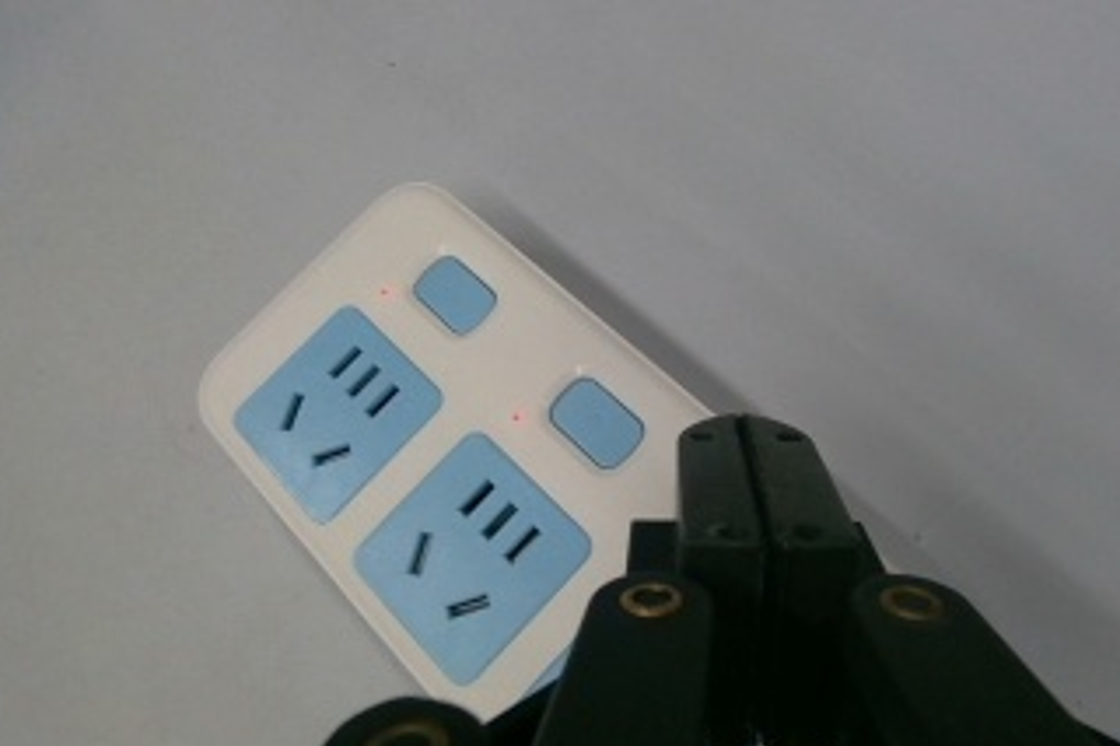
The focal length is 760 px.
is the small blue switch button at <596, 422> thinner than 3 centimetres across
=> Yes
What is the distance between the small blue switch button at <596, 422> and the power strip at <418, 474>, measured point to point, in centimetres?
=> Measured in 3D, the distance from the small blue switch button at <596, 422> to the power strip at <418, 474> is 4 centimetres.
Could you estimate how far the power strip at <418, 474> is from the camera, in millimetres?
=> The power strip at <418, 474> appears at a camera distance of 144 millimetres.
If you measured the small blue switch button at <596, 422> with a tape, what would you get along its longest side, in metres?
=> In real life, the small blue switch button at <596, 422> is about 0.02 metres long.
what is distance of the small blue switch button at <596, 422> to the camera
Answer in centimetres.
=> The camera is separated from the small blue switch button at <596, 422> by 14 centimetres.
